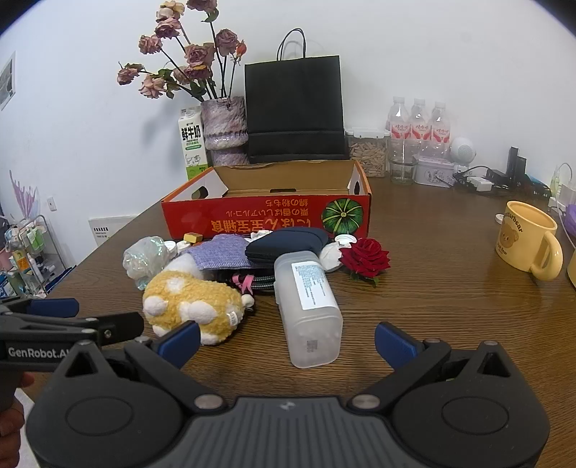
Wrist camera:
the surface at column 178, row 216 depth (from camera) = 411 mm
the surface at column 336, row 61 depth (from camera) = 507 mm
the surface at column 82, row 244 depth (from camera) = 1248 mm
